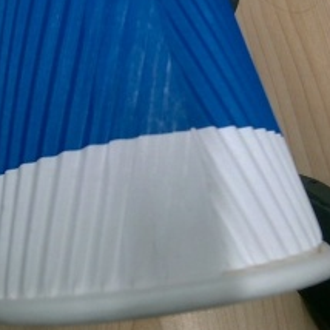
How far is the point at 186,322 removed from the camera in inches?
6.71

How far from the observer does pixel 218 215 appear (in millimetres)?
53

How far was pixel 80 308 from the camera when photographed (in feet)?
0.161

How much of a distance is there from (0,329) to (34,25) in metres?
0.154

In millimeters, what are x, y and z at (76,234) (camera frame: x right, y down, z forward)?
(-14, 11, 50)

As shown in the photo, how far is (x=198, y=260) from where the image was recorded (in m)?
0.052

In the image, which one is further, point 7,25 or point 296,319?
point 296,319

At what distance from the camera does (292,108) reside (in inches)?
9.31

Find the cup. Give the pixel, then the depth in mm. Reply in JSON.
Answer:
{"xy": [118, 134], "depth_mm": 50}

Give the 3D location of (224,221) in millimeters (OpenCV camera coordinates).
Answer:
(9, 9, 53)

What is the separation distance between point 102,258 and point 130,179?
0.041 feet

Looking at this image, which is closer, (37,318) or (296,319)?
(37,318)

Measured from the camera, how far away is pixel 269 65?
0.248m

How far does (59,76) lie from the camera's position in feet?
0.166

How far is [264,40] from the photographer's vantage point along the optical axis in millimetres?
258

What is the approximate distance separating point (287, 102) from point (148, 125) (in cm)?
20.8
